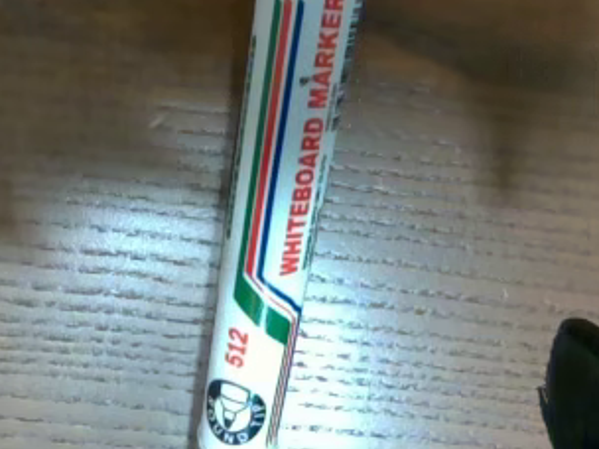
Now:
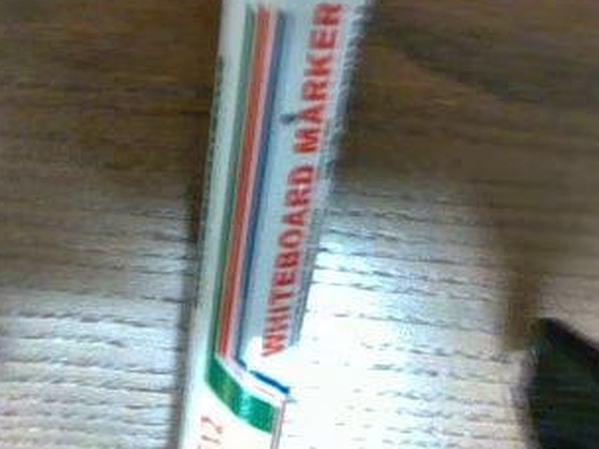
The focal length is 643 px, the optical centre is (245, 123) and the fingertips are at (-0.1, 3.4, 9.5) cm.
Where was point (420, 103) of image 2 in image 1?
[407, 82]
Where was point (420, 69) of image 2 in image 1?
[406, 54]
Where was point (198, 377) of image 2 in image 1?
[227, 294]
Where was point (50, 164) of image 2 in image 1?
[113, 125]
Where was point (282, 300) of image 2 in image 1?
[297, 228]
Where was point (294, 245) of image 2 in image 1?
[307, 182]
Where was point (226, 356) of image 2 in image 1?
[251, 273]
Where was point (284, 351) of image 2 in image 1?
[297, 272]
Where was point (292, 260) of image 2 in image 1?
[305, 195]
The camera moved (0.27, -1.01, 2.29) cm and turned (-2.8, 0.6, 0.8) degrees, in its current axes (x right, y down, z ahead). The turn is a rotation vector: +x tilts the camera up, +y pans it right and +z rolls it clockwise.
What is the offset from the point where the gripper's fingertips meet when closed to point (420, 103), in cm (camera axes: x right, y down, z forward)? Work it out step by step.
Same point in image 1: (407, 82)
Lens distortion: small
Without the rotation = (407, 82) rotated by (2.8, -0.6, -0.8) degrees = (400, 48)
Disparity in y = 48 - 103 = -55 px
Pixels from centre = 48 - 123 = -75 px
Depth = (focal length * move down - pixels from centre * move ahead) / disparity = (643 * (-1.01) - (-75) * 2.29) / (-55) = (-649.43 - (-171.75)) / (-55) = -477.68 / (-55) = 8.7 cm
Right of the camera = (x - centre x) * depth / focal length = (420 - 245) * 8.7 / 643 = 2.4 cm
Down from the camera = (y - centre y) * depth / focal length = (103 - 123) * 8.7 / 643 = -0.3 cm
Offset = (right, down, depth) - fingertips = (2.4, -0.3, 8.7) - (-0.1, 3.4, 9.5) = (2.5, -3.7, -0.8) cm
If I closed now, would that point be between the fingertips? no
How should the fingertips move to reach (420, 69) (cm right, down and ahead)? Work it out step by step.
Same point in image 1: (406, 54)
Lens distortion: small
Without the rotation = (406, 54) rotated by (2.8, -0.6, -0.8) degrees = (399, 20)
Disparity in y = 20 - 69 = -49 px
Pixels from centre = 20 - 123 = -103 px
Depth = (focal length * move down - pixels from centre * move ahead) / disparity = (643 * (-1.01) - (-103) * 2.29) / (-49) = (-649.43 - (-235.87)) / (-49) = -413.56 / (-49) = 8.4 cm
Right of the camera = (x - centre x) * depth / focal length = (420 - 245) * 8.4 / 643 = 2.3 cm
Down from the camera = (y - centre y) * depth / focal length = (69 - 123) * 8.4 / 643 = -0.7 cm
Offset = (right, down, depth) - fingertips = (2.3, -0.7, 8.4) - (-0.1, 3.4, 9.5) = (2.4, -4.1, -1.1) cm
If I closed now, would that point be between the fingertips? no
